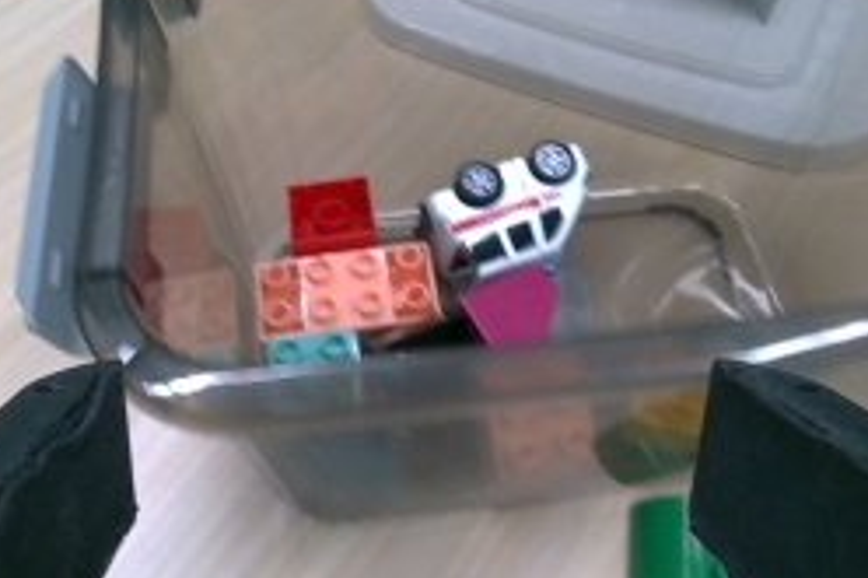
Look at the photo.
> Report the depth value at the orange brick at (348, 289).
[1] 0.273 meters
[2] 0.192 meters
1
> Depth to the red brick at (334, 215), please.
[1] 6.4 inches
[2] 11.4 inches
2
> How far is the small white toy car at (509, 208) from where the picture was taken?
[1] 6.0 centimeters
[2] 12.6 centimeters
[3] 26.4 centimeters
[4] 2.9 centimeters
3
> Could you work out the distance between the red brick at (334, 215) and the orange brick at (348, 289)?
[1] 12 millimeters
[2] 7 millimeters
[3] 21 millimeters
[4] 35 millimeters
4
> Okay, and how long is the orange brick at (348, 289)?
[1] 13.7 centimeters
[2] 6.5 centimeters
2
